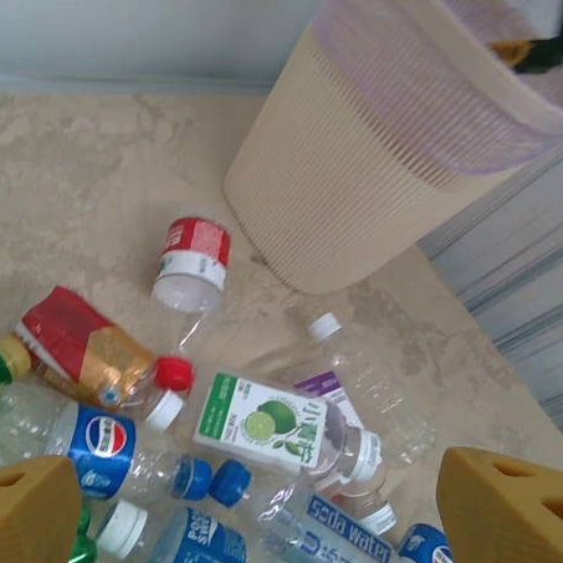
Do the gripper's fingertips sit more than 5 in away from the lime-labelled bottle near column 274, row 429, measured in a straight line? Reply YES or NO.
=> YES
Is the gap between the gripper fingertips and the Pepsi bottle near column 107, row 440 larger than 5 in, measured in a straight line? Reply YES or NO.
=> YES
Moving the Pepsi bottle near column 107, row 440 toward the red-labelled bottle near column 194, row 260: up or down, as seen in the picture?
=> up
Versus the red label near column 87, row 354, is the lime-labelled bottle near column 274, row 429 further right or further left in the image?
=> right
Is the red-labelled bottle near column 194, row 260 to the left of the tool center point of the end effector? Reply YES or NO.
=> YES
The red-labelled bottle near column 194, row 260 is the goal: which vertical direction on screen gets the red label near column 87, row 354 there?
=> up
